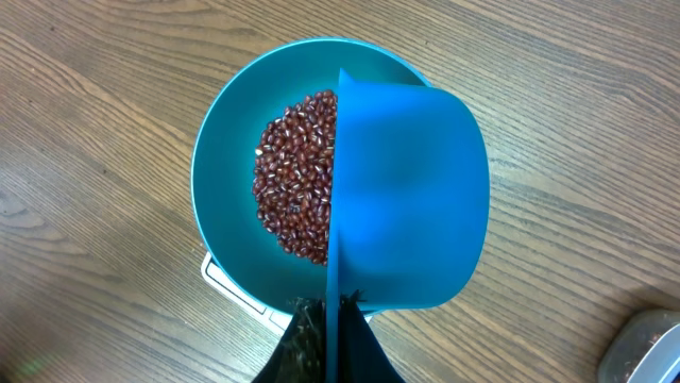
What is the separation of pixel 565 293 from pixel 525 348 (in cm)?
5.4

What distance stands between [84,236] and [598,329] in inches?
18.92

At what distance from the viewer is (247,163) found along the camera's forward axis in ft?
0.855

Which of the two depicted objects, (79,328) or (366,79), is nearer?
(366,79)

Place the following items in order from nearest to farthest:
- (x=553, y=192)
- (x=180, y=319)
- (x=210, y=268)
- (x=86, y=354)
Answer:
(x=553, y=192), (x=210, y=268), (x=180, y=319), (x=86, y=354)

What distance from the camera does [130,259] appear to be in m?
0.348

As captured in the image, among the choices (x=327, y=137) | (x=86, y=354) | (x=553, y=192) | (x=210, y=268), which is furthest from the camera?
(x=86, y=354)

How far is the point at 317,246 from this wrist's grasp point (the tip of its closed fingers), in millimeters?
162

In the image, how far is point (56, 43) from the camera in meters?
0.362

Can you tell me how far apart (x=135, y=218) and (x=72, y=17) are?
0.728 ft

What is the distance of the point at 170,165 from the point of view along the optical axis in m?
0.337

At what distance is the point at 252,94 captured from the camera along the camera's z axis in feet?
0.753

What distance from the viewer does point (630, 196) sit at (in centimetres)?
25.5

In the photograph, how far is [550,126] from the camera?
26.6cm

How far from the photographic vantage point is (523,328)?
0.895 ft

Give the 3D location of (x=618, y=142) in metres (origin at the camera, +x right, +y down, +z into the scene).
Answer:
(0.212, -0.036, 0.256)

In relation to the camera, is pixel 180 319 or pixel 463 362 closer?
pixel 463 362

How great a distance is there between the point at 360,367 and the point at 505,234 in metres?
0.252

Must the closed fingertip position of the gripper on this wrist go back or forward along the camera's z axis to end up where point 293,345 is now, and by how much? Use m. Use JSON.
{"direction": "back", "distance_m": 0.029}

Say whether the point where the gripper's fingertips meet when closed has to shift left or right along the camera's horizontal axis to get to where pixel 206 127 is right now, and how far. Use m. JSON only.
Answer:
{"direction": "left", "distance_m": 0.082}

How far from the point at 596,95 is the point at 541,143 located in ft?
0.170

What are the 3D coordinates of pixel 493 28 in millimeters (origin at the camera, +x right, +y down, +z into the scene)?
(125, -129, 273)

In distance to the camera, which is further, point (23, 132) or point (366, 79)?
point (23, 132)

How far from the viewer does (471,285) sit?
0.280 m

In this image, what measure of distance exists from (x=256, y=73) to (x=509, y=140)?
0.198 meters

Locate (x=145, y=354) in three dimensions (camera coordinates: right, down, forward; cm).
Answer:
(-19.5, 16.8, 34.8)

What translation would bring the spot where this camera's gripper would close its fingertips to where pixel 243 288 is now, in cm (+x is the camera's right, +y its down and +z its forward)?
(-5.7, 2.6, 11.8)
